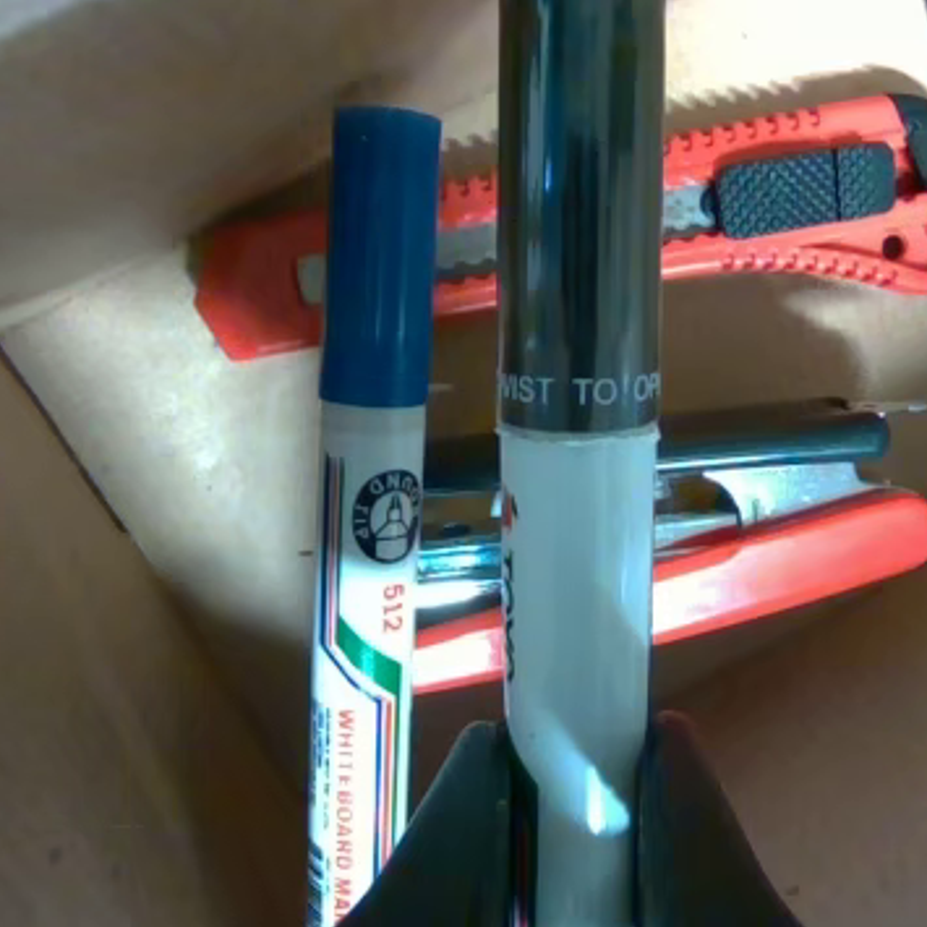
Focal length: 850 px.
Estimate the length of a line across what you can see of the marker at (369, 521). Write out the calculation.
Actual size ~ 1.4 cm
Endpoints: (320, 519), (419, 524)
Size in pixels = sqrt((419 - 320)**2 + (524 - 519)**2) = 99 px
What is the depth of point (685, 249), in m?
0.15
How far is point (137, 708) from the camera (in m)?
0.14
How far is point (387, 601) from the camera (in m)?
0.12
